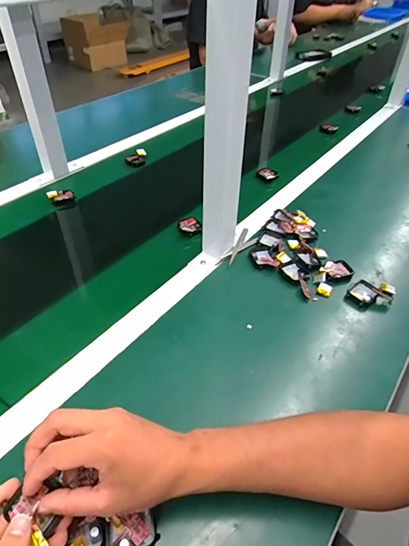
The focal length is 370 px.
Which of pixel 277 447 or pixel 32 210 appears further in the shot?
pixel 32 210

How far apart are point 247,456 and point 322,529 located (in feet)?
0.334

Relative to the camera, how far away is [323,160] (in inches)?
53.99

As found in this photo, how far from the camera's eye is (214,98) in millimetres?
449

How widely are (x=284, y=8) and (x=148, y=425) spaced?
129.9cm

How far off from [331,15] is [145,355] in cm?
214.2

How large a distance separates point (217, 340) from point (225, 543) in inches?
8.72

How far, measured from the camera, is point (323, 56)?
1.417m

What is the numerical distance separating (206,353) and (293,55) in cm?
141.7

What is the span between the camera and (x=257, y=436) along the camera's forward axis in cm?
34.2

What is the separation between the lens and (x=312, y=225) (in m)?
0.663

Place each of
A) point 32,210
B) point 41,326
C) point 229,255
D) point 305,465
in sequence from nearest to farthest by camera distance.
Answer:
point 305,465
point 41,326
point 229,255
point 32,210

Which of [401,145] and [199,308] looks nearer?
[199,308]

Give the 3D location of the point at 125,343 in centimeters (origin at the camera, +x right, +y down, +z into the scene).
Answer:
(-10.2, 9.1, 48.1)

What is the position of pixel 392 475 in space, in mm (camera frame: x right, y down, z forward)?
(163, 176, 323)

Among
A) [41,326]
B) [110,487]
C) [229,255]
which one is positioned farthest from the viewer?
[229,255]

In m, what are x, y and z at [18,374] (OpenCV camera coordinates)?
(-0.227, 0.123, 0.454)

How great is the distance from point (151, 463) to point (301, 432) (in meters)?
0.140

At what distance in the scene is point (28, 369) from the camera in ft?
1.504

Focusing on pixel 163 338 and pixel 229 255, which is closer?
pixel 163 338

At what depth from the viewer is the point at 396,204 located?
0.726m

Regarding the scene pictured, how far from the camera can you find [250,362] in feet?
1.544

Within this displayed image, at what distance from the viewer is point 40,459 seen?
0.285 metres
